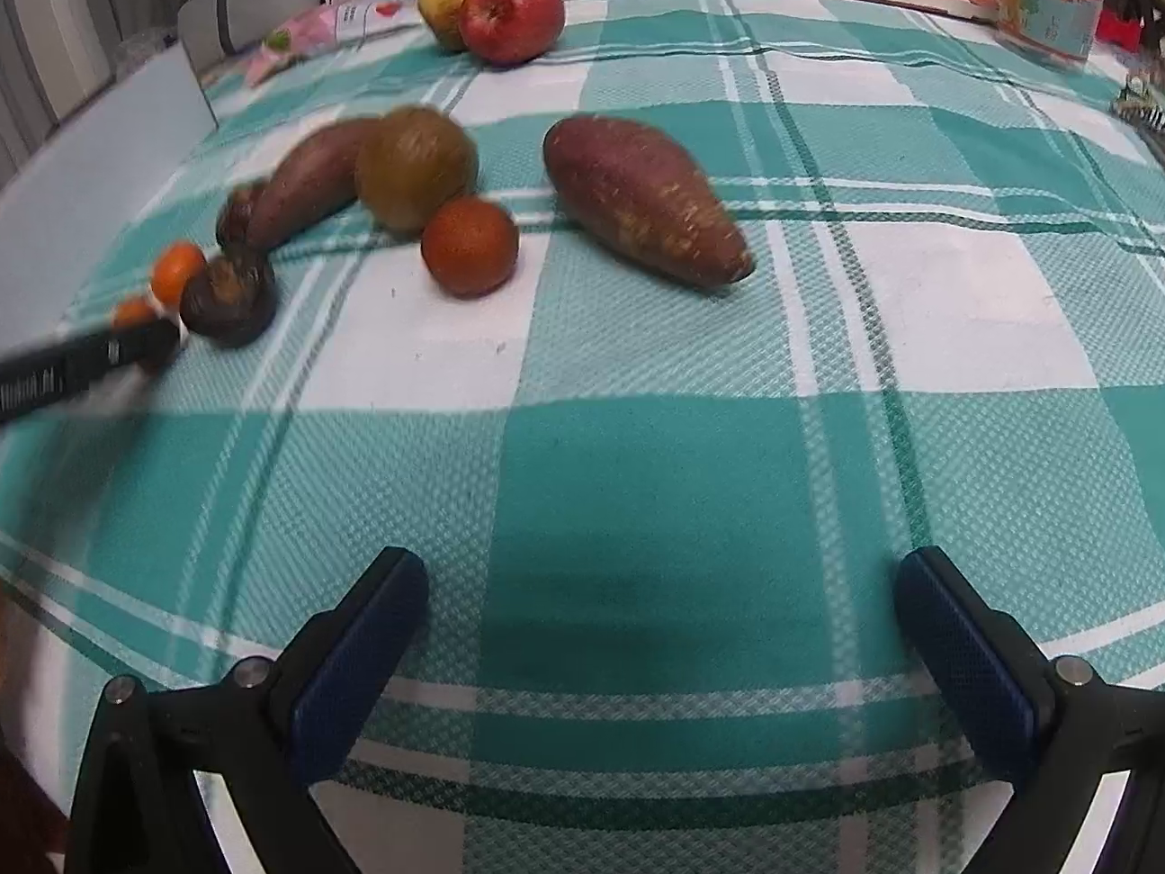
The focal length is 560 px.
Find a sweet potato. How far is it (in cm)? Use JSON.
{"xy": [628, 180], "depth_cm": 15.3}
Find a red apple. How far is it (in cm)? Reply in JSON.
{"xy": [513, 13], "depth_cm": 26.6}
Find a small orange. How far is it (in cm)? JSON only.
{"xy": [472, 241], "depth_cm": 15.5}
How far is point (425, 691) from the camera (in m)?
0.100
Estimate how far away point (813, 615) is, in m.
0.107
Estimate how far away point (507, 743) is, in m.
0.094
